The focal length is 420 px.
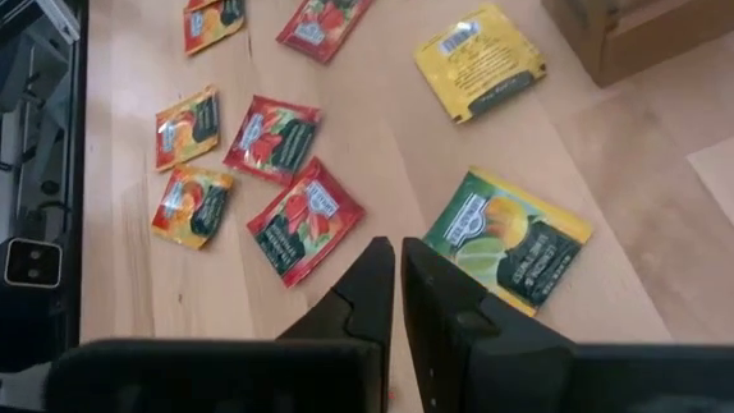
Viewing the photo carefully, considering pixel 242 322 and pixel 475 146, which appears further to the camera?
pixel 242 322

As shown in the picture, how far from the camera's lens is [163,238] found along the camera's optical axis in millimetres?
354

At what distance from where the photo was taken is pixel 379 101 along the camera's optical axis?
30.7 centimetres

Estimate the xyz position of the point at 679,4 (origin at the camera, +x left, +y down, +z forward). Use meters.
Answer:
(-0.147, -0.095, 0.197)

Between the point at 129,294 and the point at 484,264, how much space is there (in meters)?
0.29

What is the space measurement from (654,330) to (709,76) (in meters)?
0.14

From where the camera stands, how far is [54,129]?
1.97 metres

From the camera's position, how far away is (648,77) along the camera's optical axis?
0.783 ft

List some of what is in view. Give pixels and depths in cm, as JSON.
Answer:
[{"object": "green tea sachet", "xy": [508, 253], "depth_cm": 23.7}]

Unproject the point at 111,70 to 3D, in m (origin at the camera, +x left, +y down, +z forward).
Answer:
(0.298, -0.158, 0.469)

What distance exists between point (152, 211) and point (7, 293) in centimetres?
13.6

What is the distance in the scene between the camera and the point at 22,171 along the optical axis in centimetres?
208.6

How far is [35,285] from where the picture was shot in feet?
1.17

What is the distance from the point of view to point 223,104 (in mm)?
374

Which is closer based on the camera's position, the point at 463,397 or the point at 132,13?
the point at 463,397

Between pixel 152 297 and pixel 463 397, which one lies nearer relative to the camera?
pixel 463 397

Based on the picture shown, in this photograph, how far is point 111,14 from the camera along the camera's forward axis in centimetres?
50.7
